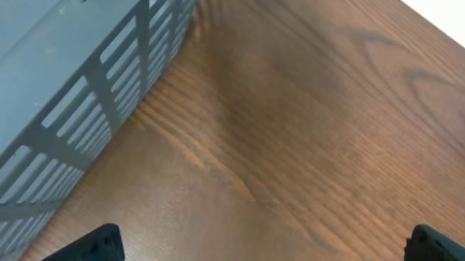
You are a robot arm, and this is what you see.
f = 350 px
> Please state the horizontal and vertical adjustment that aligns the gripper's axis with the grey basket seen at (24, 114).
left by 2.5 in / up by 1.3 in
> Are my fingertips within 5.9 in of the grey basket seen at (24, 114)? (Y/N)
Y
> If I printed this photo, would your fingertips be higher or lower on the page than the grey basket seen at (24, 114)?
lower
